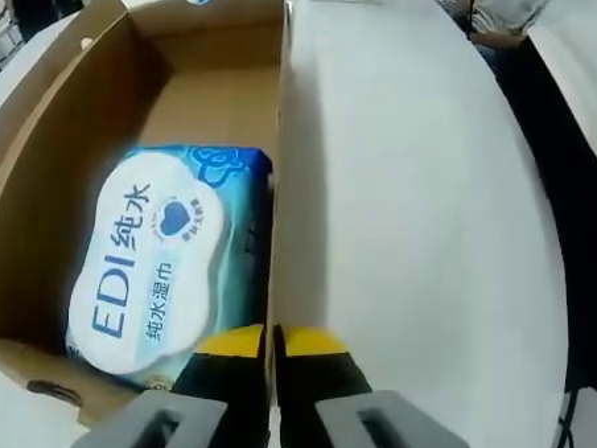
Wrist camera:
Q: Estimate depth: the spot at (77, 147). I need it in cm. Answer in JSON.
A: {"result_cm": 14.3}
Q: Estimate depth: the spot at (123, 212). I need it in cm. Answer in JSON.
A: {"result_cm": 11.3}
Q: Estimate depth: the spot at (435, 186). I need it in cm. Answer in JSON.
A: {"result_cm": 19.5}
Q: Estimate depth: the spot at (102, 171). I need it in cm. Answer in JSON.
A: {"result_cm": 17.2}
